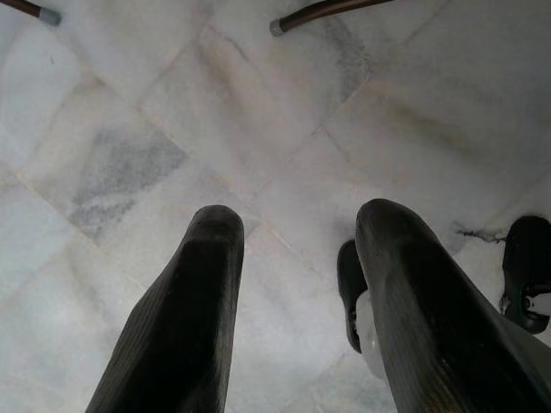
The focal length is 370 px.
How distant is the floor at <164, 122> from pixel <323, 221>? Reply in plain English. The estimated distance from the floor at <164, 122> to pixel <323, 221> is 34.1 cm.
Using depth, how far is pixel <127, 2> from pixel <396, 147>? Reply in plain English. Measured in 3D, the distance from pixel <127, 2> to pixel <396, 147> is 55.8 cm.
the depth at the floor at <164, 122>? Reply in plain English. The distance between the lens and the floor at <164, 122> is 67.5 cm.
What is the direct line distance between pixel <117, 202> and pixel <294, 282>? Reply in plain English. The distance of pixel <117, 202> from pixel <294, 282> is about 36.4 cm.
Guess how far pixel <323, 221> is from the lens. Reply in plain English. Pixel <323, 221> is at a depth of 65.0 cm.
